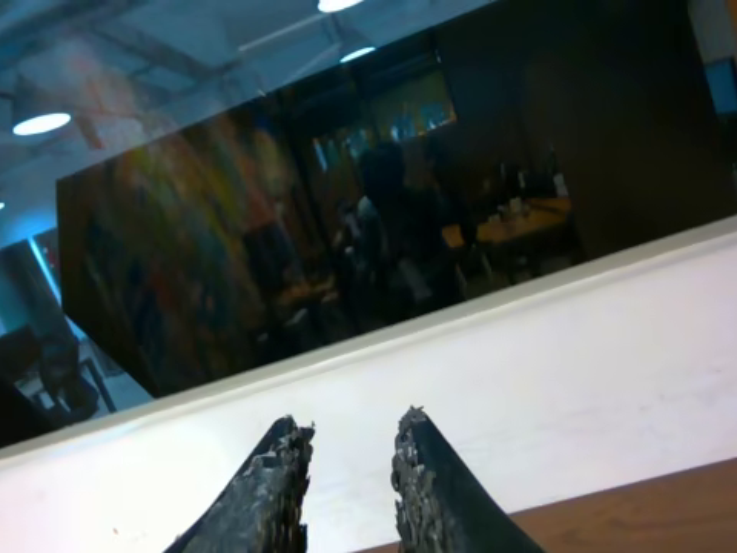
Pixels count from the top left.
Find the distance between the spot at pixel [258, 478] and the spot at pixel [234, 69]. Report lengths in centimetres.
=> 85.4 centimetres
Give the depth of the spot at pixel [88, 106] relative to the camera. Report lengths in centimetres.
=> 81.3 centimetres
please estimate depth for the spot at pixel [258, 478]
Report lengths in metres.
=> 0.070 metres
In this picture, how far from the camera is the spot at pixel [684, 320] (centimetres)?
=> 80.4 centimetres
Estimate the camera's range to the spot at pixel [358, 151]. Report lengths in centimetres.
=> 85.3 centimetres
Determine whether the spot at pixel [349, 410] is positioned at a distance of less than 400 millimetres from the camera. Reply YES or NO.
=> NO
